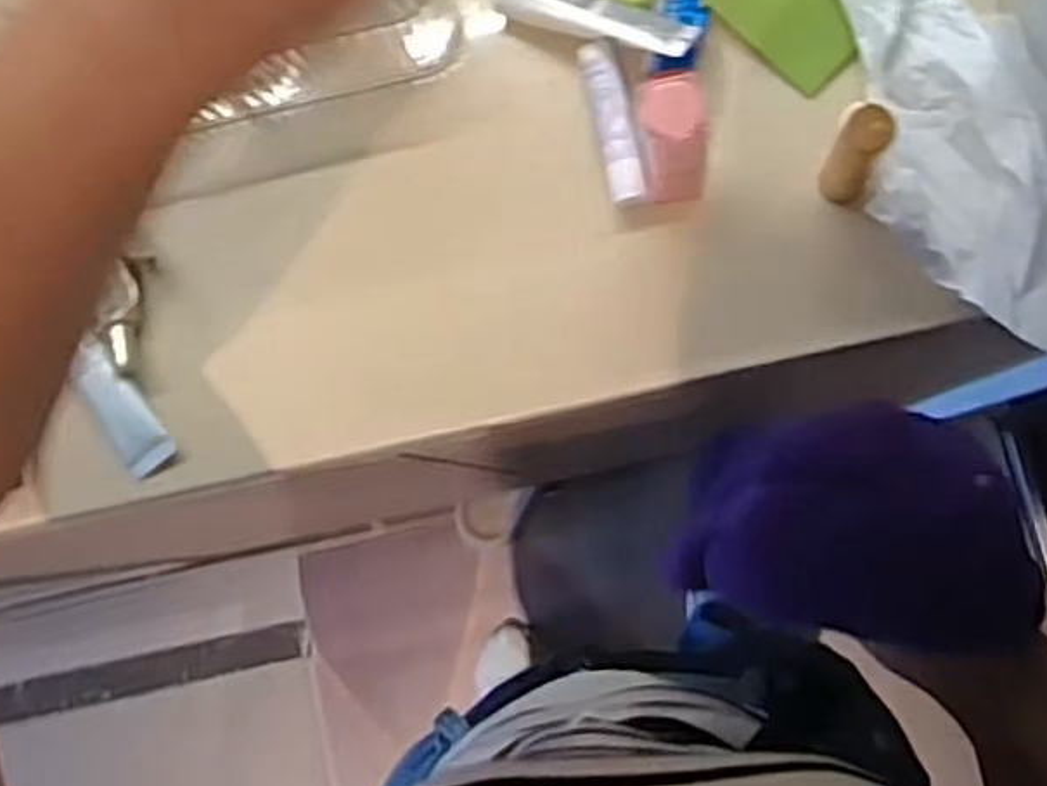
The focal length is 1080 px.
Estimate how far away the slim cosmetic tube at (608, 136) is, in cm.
45.1
